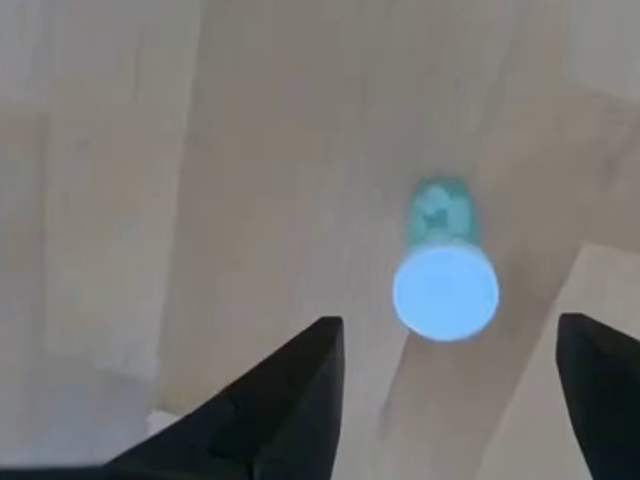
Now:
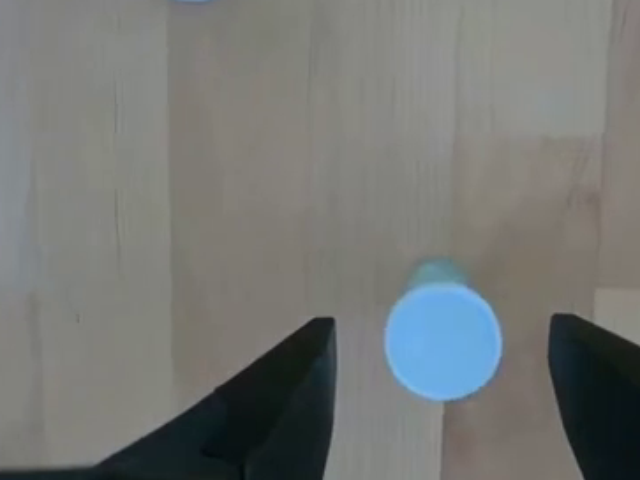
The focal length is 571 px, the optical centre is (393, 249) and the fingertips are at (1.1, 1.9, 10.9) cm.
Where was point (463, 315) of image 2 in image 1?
[468, 279]
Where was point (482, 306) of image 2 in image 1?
[486, 268]
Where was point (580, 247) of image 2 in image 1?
[585, 200]
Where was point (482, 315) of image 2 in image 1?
[485, 276]
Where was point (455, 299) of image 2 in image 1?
[462, 261]
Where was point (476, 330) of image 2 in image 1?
[478, 289]
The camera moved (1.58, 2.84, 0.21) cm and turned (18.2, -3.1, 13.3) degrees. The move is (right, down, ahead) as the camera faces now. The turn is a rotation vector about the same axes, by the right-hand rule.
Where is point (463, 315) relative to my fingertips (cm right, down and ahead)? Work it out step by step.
Same point in image 1: (468, 279)
Lens distortion: small
Corrected for the turn = (468, 279) rotated by (-18.2, 3.1, -13.3) degrees = (533, 446)
Disparity in y = 446 - 315 = 131 px
Pixels from centre = 446 - 249 = 197 px
Depth = (focal length · move down - pixels from centre · move ahead) / disparity = (571 · 2.84 - 197 · 0.21) / 131 = (1621.64 - 41.37) / 131 = 1580.27 / 131 = 12.1 cm
Right of the camera = (x - centre x) · depth / focal length = (463 - 393) · 12.1 / 571 = 1.5 cm
Down from the camera = (y - centre y) · depth / focal length = (315 - 249) · 12.1 / 571 = 1.4 cm
From the fingertips = (right, down, depth) - fingertips = (1.5, 1.4, 12.1) - (1.1, 1.9, 10.9) = (0.4, -0.5, 1.2) cm
Is that point where the fingertips would close? maybe
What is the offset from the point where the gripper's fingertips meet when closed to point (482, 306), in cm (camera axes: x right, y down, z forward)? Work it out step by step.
Same point in image 1: (486, 268)
Lens distortion: small
Corrected for the turn = (486, 268) rotated by (-18.2, 3.1, -13.3) degrees = (548, 429)
Disparity in y = 429 - 306 = 123 px
Pixels from centre = 429 - 249 = 180 px
Depth = (focal length · move down - pixels from centre · move ahead) / disparity = (571 · 2.84 - 180 · 0.21) / 123 = (1621.64 - 37.8) / 123 = 1583.84 / 123 = 12.9 cm
Right of the camera = (x - centre x) · depth / focal length = (482 - 393) · 12.9 / 571 = 2.0 cm
Down from the camera = (y - centre y) · depth / focal length = (306 - 249) · 12.9 / 571 = 1.3 cm
From the fingertips = (right, down, depth) - fingertips = (2.0, 1.3, 12.9) - (1.1, 1.9, 10.9) = (0.9, -0.6, 2.0) cm
Is that point where the fingertips would close? no
